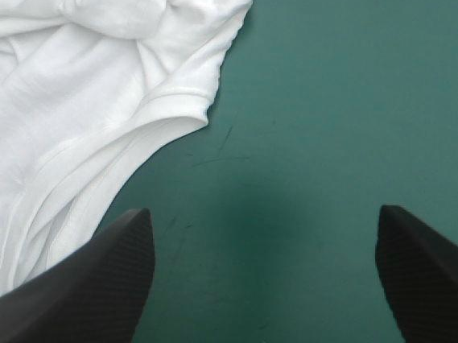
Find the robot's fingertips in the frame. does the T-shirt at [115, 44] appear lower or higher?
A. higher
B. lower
A
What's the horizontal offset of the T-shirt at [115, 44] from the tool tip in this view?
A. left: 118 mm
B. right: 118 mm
A
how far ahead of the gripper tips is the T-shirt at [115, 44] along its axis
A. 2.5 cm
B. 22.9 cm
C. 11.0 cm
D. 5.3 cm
B
